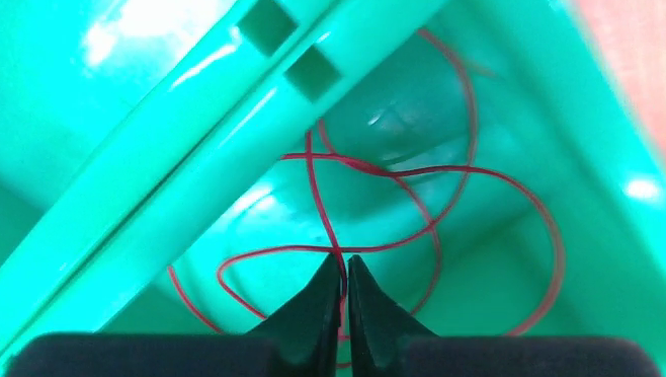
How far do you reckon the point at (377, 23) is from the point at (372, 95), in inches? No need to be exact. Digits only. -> 3
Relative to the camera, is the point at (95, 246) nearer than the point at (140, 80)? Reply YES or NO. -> YES
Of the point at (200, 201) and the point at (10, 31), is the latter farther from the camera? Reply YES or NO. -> YES
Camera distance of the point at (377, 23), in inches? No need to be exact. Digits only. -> 3
